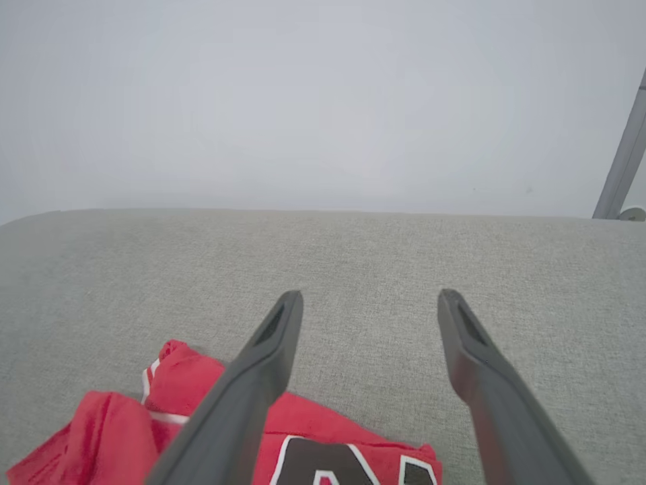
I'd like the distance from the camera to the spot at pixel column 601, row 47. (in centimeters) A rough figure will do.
Approximately 36 cm.

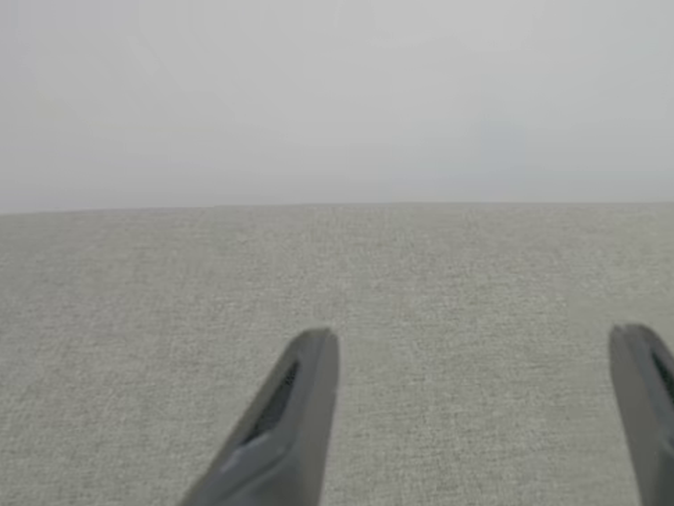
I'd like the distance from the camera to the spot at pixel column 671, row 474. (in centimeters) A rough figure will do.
Approximately 8 cm.

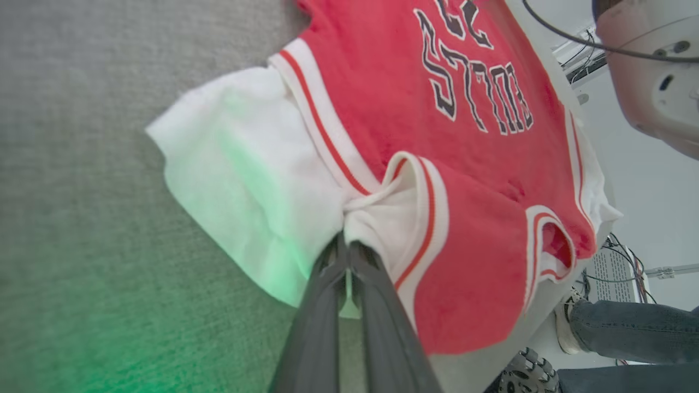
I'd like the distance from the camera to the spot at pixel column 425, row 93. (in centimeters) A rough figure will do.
Approximately 16 cm.

